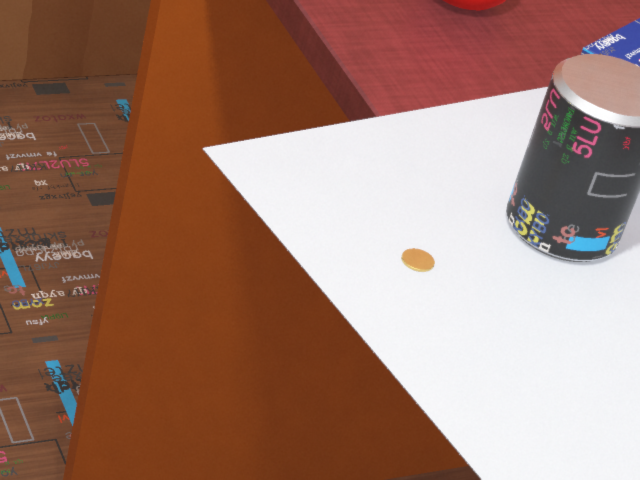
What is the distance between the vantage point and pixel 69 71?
2.552m

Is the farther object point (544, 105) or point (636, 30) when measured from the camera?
point (636, 30)

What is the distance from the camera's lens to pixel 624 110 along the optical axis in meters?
1.041

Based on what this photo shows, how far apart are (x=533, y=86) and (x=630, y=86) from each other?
0.659ft

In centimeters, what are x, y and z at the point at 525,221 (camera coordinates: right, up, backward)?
(12.6, 1.1, -109.7)

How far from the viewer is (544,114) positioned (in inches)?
42.08

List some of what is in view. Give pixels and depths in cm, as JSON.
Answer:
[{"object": "can", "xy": [581, 161], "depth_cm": 105.5}]

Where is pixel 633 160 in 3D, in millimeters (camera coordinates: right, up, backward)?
(185, 47, -1055)

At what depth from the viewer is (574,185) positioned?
1.065 m

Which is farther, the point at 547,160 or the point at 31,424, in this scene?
the point at 31,424

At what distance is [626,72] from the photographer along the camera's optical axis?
1.077 m

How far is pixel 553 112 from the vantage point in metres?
1.058

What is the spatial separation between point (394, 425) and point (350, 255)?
0.959 metres

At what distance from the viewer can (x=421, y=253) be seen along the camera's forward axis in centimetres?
107.2

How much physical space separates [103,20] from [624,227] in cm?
152.8

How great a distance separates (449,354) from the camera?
1.005 metres

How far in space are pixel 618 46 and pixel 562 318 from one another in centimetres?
25.6

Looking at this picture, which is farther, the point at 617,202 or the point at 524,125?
the point at 524,125
